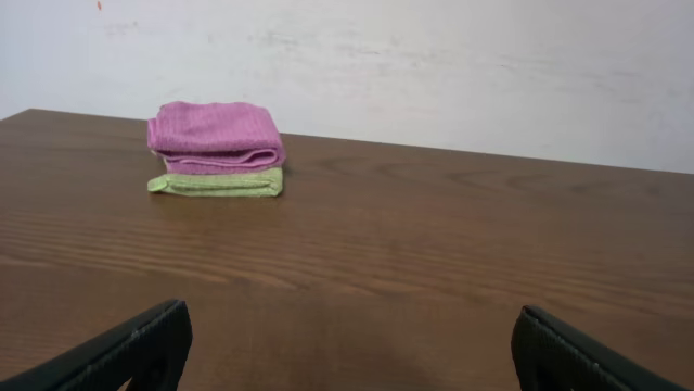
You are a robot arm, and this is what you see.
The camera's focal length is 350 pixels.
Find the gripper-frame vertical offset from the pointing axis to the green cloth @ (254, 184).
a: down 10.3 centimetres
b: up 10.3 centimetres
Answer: a
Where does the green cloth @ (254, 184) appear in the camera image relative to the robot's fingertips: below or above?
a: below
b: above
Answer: b
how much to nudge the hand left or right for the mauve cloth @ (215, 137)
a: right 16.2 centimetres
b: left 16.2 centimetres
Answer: b
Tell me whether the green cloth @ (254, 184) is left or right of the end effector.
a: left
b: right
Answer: a
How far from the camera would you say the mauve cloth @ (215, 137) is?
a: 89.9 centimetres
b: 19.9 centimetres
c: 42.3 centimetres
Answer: c
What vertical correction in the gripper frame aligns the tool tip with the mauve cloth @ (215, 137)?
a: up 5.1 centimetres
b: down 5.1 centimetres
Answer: b
